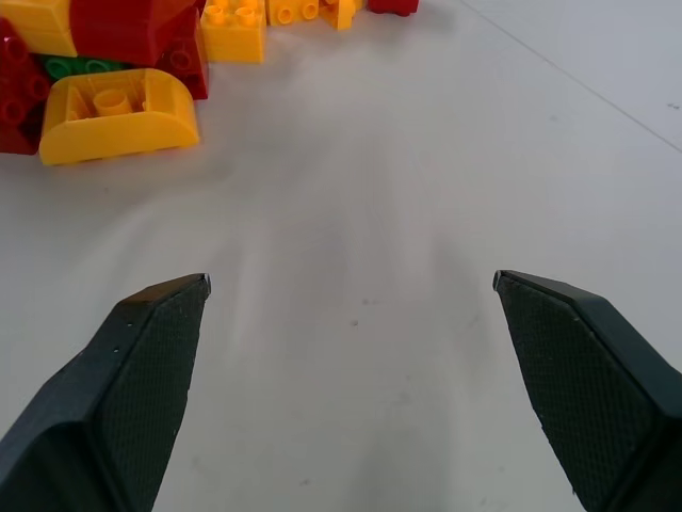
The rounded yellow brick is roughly 3.1 centimeters across.
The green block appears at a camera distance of 16.0 centimeters.
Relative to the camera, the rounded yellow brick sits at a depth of 15.3 centimeters.
